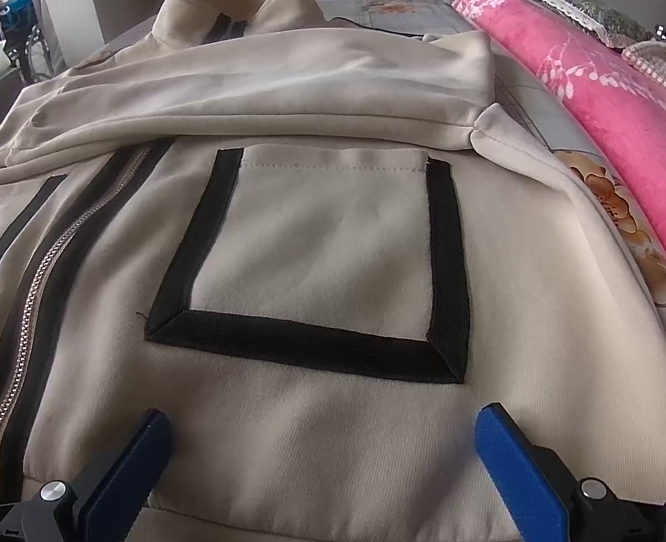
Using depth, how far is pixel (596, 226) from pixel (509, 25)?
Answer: about 475 mm
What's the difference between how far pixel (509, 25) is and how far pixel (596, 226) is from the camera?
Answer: about 295 mm
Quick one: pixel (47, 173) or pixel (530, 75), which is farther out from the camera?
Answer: pixel (530, 75)
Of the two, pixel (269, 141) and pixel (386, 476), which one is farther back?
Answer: pixel (269, 141)
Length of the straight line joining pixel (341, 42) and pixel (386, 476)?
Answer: about 300 mm
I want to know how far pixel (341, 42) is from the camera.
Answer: about 267 mm
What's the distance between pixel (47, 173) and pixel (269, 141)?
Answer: about 161 mm
